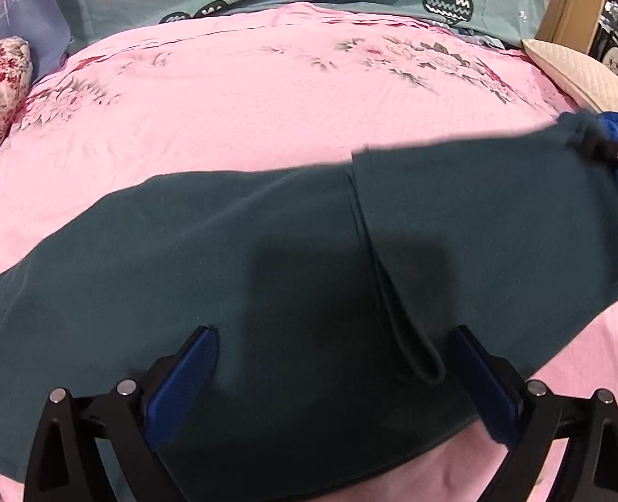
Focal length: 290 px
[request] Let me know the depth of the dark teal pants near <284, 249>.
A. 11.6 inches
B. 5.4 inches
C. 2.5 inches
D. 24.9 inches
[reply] B
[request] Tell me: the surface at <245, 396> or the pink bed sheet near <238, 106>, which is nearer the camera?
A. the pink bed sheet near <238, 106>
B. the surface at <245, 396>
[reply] B
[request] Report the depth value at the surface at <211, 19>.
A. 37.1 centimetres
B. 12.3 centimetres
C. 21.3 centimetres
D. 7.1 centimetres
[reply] A
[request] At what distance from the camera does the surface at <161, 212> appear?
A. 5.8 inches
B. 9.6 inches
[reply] A
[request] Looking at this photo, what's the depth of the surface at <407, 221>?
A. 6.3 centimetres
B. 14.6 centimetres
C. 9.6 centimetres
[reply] B
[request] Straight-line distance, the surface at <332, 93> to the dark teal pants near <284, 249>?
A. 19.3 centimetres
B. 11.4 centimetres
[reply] A
